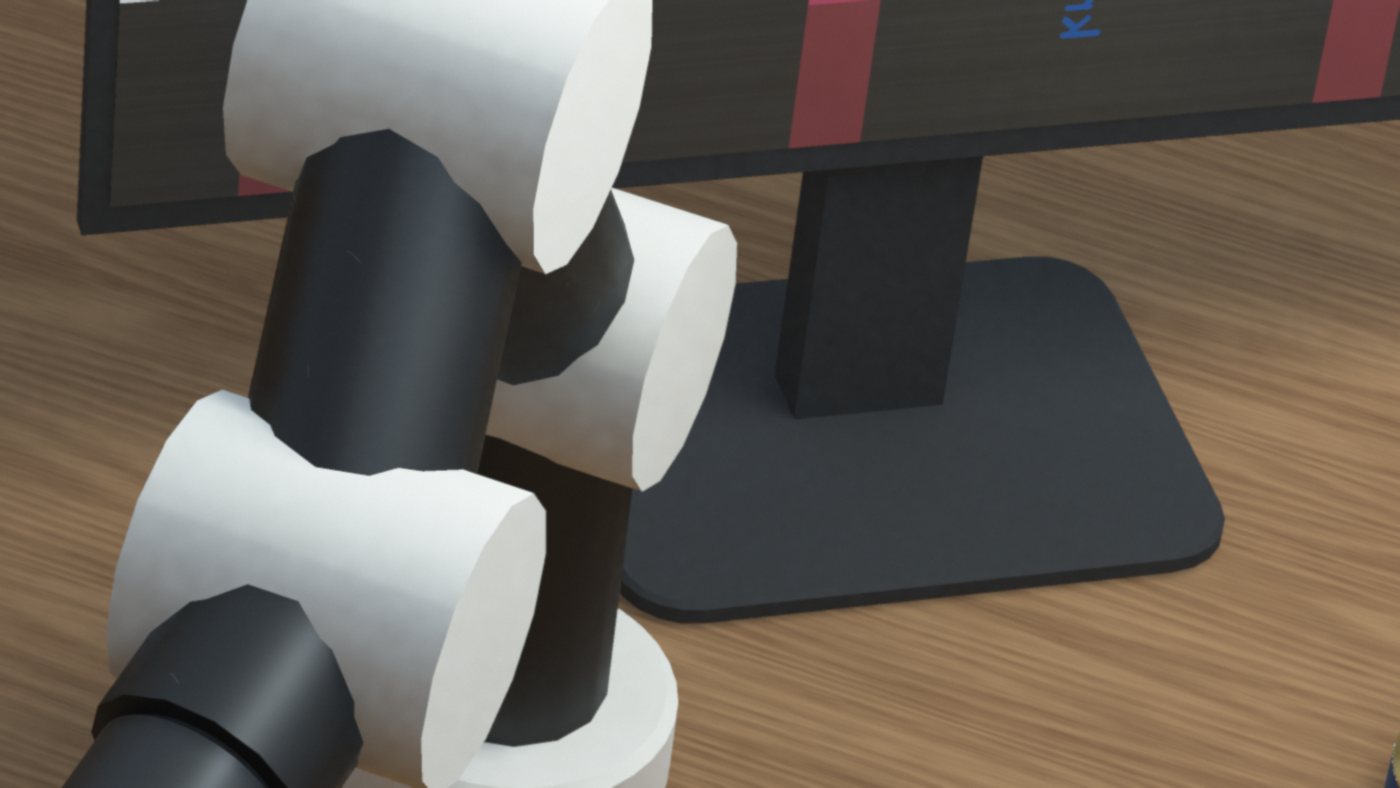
| camera range to the monitor at (x=879, y=324) | 6.8 feet |
| farther item, the spot at pixel (x=615, y=118) vs the spot at pixel (x=911, y=479) | the spot at pixel (x=911, y=479) |
| depth reading for the spot at pixel (x=1144, y=379) | 7.0 feet |
| est. distance the spot at pixel (x=541, y=599) to the monitor at (x=879, y=324) | 0.8 feet |
| shallower of the spot at pixel (x=541, y=599) and the spot at pixel (x=272, y=237) | the spot at pixel (x=541, y=599) |
| distance camera to the spot at pixel (x=213, y=207) | 6.4 feet |
| the spot at pixel (x=213, y=207) distance from the spot at pixel (x=911, y=479) | 0.9 feet |
